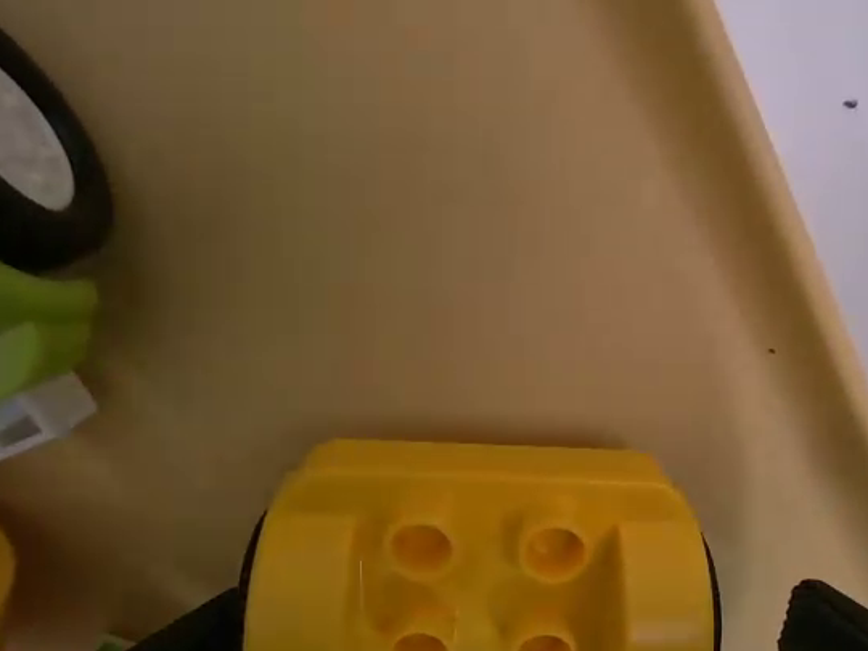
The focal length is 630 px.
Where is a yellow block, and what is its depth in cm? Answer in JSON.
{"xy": [484, 603], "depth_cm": 8.2}
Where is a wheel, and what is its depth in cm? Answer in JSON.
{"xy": [29, 161], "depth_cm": 6.5}
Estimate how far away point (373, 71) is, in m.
0.078
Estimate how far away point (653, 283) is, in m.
0.090
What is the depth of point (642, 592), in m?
0.076
